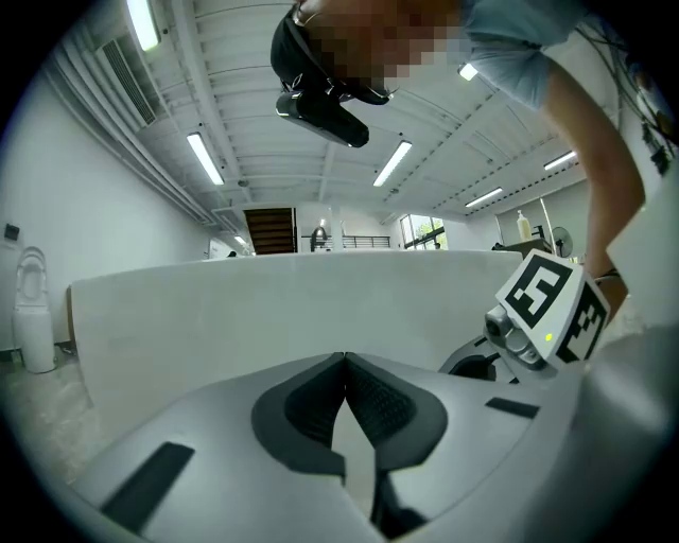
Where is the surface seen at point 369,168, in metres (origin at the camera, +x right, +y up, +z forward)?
(0.565, 2.131, 2.873)

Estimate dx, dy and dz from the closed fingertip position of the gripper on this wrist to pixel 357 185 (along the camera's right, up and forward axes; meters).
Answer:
(0.346, 2.107, 3.324)

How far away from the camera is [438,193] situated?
3.760 meters

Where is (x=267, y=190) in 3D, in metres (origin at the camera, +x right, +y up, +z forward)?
(-1.683, 1.897, 3.230)

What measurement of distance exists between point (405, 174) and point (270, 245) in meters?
4.123

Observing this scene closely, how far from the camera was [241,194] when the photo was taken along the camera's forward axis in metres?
3.162

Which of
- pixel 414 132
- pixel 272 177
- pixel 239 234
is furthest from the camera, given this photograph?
pixel 239 234

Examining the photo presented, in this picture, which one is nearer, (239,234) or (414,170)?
(414,170)

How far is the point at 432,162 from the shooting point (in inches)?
98.44

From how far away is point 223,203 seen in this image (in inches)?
124.28

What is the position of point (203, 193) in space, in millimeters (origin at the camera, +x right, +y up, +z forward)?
(-3034, 1753, 2646)

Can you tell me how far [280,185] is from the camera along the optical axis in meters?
3.135

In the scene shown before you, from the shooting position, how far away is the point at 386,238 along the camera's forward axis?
6062 mm

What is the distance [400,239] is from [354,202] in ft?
9.170

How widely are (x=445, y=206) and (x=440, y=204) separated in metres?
0.227

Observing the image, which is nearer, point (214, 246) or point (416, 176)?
point (416, 176)

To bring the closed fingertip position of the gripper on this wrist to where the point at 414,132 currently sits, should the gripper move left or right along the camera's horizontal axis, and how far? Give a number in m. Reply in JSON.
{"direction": "right", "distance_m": 1.156}

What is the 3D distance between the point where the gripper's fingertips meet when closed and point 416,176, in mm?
3907

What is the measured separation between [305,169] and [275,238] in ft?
7.694

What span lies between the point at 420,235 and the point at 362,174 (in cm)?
383.0

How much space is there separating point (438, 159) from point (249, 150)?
3355 mm

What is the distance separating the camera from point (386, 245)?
5.980 meters

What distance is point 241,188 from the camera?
108.36 inches

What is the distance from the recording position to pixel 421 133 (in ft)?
6.387

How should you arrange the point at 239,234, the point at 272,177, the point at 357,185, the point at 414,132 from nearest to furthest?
1. the point at 414,132
2. the point at 272,177
3. the point at 357,185
4. the point at 239,234

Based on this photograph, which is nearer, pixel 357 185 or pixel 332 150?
pixel 332 150
